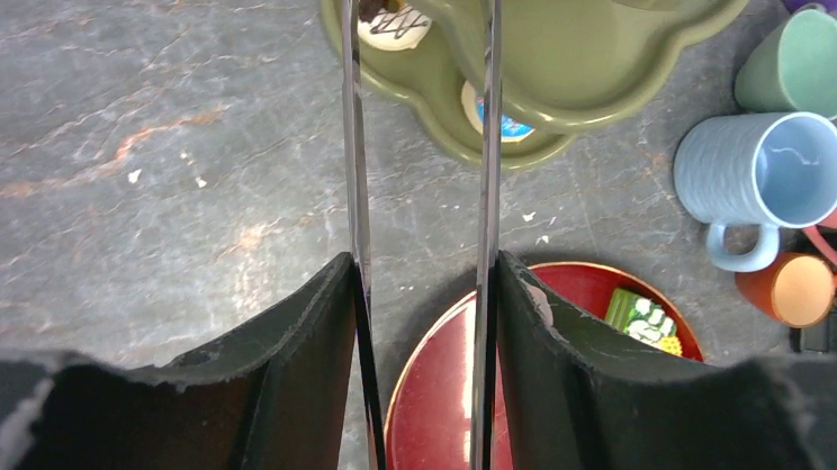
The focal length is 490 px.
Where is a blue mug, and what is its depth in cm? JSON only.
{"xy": [792, 150], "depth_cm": 41.3}
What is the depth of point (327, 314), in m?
0.101
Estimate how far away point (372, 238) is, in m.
0.400
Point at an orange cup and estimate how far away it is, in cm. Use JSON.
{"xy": [789, 289], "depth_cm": 41.5}
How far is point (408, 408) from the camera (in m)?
0.407
